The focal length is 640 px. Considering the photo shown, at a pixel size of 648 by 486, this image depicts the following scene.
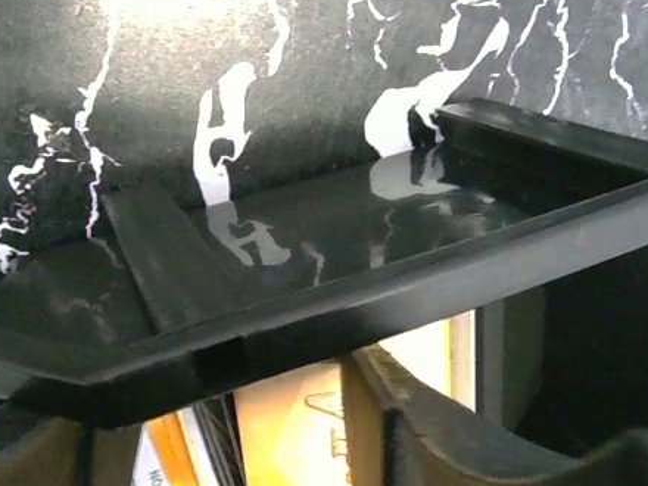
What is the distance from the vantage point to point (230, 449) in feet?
0.495

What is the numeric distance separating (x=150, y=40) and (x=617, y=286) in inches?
5.17

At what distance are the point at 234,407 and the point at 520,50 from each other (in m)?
0.124

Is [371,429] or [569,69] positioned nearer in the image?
[371,429]

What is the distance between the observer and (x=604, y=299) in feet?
0.580

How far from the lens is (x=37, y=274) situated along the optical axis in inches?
5.26

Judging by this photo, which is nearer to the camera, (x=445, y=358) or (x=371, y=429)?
(x=371, y=429)

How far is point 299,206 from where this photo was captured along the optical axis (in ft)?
0.494

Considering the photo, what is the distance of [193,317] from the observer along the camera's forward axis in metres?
0.100

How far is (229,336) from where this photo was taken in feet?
0.297

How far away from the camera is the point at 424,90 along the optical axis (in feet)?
0.575

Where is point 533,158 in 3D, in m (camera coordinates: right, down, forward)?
(0.046, -0.019, 0.145)

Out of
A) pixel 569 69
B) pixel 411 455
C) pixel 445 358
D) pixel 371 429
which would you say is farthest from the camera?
pixel 569 69

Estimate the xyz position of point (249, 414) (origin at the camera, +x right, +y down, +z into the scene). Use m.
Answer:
(-0.017, 0.039, 0.143)

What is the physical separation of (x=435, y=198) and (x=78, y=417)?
0.290ft

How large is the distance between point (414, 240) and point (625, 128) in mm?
123

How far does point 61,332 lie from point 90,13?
6.9cm

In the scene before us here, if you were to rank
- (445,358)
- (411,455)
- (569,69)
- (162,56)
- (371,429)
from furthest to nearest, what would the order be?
(569,69), (445,358), (162,56), (371,429), (411,455)

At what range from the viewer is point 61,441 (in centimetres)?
8.1

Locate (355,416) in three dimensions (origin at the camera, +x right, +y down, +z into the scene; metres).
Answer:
(0.006, 0.033, 0.119)

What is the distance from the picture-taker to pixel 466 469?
64 millimetres

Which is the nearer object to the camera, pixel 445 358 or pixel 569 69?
pixel 445 358

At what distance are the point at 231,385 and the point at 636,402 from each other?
5.12 inches
